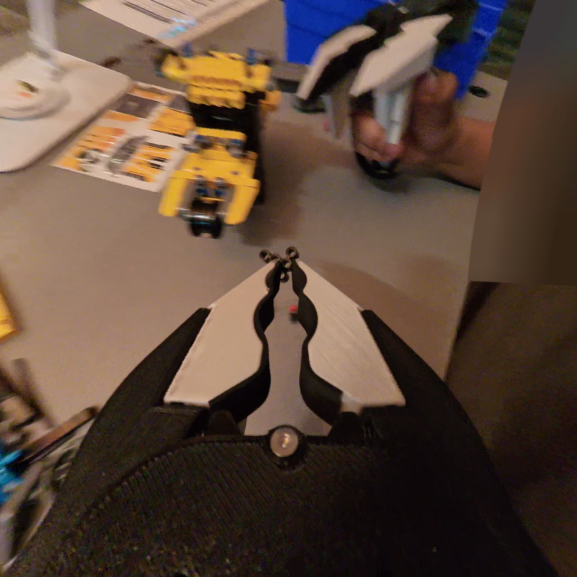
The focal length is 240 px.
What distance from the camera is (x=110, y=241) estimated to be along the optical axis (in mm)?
246

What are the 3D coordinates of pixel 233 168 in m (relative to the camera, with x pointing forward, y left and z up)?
(0.202, 0.046, 0.100)

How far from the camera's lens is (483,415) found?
6.86 inches

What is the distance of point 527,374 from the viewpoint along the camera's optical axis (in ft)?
0.542

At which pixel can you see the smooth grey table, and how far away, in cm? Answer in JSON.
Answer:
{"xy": [93, 265], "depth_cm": 23.4}

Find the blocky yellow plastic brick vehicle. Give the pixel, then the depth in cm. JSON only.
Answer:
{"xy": [215, 134], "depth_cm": 19.4}

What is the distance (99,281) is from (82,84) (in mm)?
322

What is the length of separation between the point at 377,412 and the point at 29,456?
237 millimetres

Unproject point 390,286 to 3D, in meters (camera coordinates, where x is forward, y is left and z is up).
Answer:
(0.252, -0.106, 0.002)

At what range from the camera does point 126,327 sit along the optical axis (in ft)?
0.695

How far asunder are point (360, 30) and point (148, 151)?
0.858 feet

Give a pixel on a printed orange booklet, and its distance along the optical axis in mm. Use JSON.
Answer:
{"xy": [125, 137], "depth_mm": 310}

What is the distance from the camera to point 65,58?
0.362 meters

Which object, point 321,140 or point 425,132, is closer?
point 425,132

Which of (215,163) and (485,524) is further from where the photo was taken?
(215,163)

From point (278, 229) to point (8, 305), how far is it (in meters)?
0.253

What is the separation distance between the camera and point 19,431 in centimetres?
17.2

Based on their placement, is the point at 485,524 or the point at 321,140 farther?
the point at 321,140

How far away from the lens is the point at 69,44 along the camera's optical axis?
0.387 m

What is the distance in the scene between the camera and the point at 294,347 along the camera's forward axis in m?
0.217
